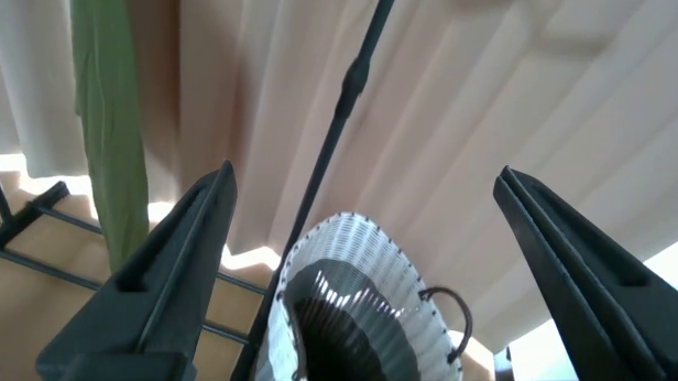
what's the real distance point (45, 176) to point (328, 34)
(A) 95.2 centimeters (B) 142.5 centimeters
A
Tell me which of point (77, 217) and point (394, 86) sits nearer to the lens.
(A) point (77, 217) (B) point (394, 86)
B
Distance of point (460, 95) from the lens?
(A) 155.5 centimeters (B) 74.2 centimeters
B
How far back from the lens is point (251, 209)?
(A) 105.8 centimeters (B) 27.2 centimeters (C) 53.7 centimeters
A
Compute the depth of point (328, 34) in camera coordinates.
(A) 37.6 centimeters (B) 66.7 centimeters
B
Guess how far point (539, 80) is from the lens.
(A) 107.8 centimeters (B) 69.0 centimeters (C) 168.3 centimeters (D) 44.2 centimeters
B
Determine whether point (45, 176) is positioned at a distance of less than 68 centimeters from the camera.
(A) Yes (B) No
B
